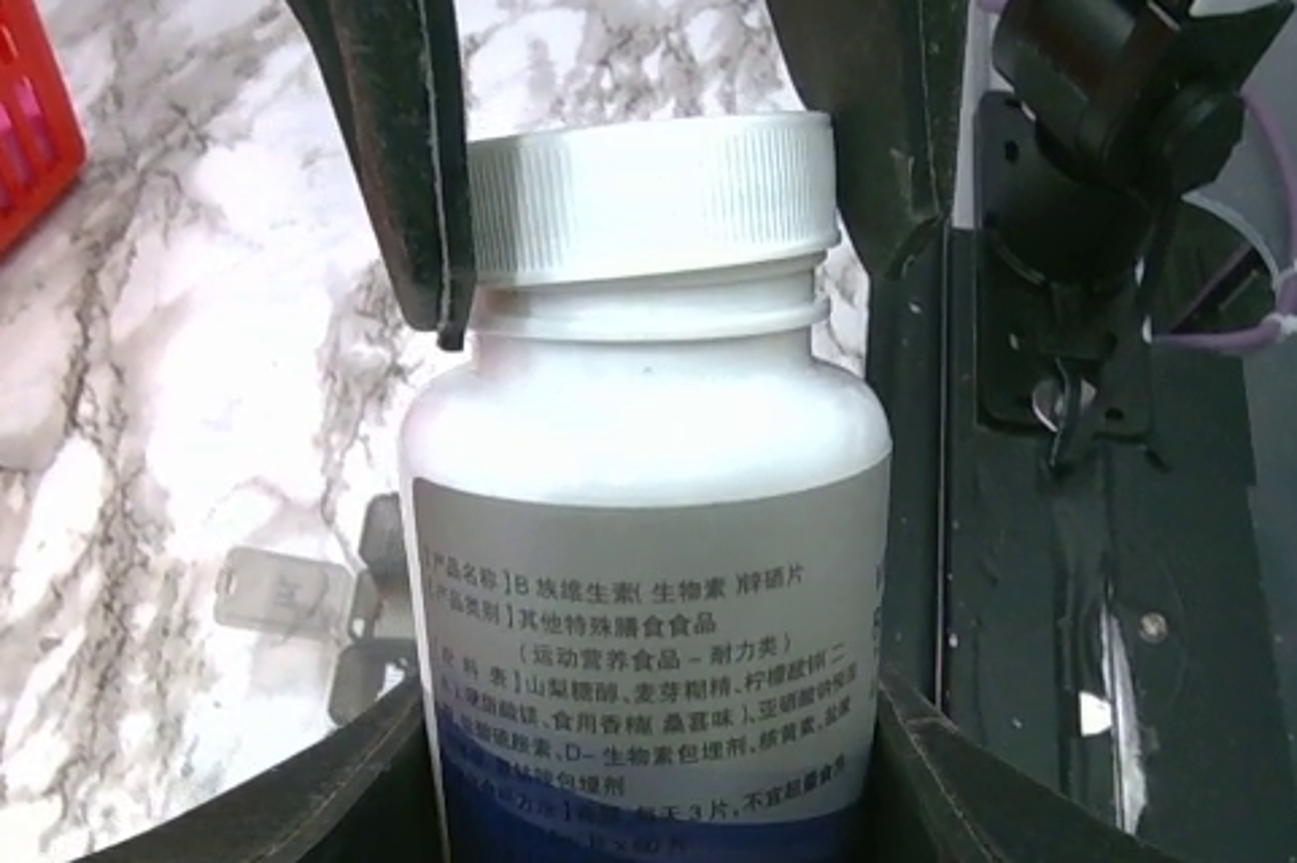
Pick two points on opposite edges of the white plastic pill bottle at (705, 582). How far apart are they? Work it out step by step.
True span ≈ 4.5 cm
Edges: (415, 603), (880, 570)
Span in pixels = √((880 − 415)² + (603 − 570)²) = 466 px
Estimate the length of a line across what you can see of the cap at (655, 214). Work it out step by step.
True span ≈ 1.2 cm
Edges: (646, 121), (661, 274)
Span in pixels = √((661 − 646)² + (274 − 121)²) = 154 px
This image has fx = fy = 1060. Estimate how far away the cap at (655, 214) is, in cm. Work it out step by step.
Depth = focal length × true span / span in pixels = 1060 × 1.2 / 154 = 8.3 cm
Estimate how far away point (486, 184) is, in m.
0.085
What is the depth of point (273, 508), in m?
0.390
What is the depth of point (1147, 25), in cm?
33.0
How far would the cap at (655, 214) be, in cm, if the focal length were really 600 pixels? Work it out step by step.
Depth = focal length × true span / span in pixels = 600 × 1.2 / 154 = 4.7 cm
